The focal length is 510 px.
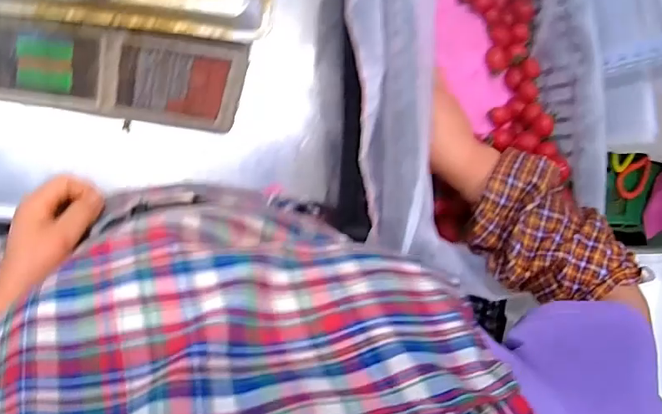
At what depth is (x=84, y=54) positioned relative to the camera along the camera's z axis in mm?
404

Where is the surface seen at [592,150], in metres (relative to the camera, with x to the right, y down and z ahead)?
(0.285, -0.052, 0.495)

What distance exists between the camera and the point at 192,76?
17.48 inches

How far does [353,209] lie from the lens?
562 millimetres

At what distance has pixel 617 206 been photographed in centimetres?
65.7

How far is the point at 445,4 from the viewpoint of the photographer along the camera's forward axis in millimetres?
562

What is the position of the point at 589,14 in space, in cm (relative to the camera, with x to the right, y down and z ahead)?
(30.3, -19.8, 49.1)

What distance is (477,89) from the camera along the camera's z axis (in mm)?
575

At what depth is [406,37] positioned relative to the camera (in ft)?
1.384

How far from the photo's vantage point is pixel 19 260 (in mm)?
341

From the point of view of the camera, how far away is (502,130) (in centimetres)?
57.7

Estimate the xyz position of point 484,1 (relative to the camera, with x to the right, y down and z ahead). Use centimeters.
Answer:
(19.7, -23.5, 56.3)
